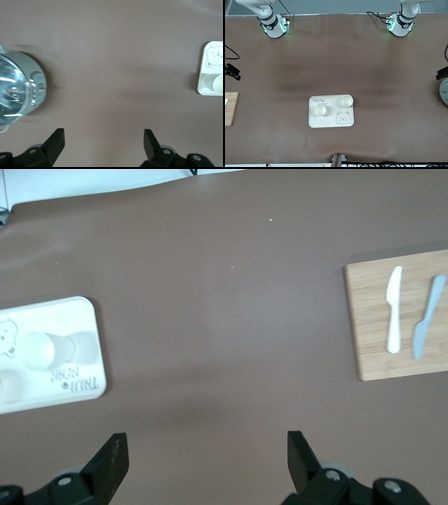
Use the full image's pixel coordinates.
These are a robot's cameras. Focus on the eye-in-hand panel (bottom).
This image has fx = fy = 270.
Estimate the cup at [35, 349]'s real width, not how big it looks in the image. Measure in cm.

7.0 cm.

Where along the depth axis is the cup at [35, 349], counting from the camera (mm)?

513 mm.

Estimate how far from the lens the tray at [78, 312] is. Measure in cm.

58.2 cm.

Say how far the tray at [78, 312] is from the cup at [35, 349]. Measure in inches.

4.4 in.

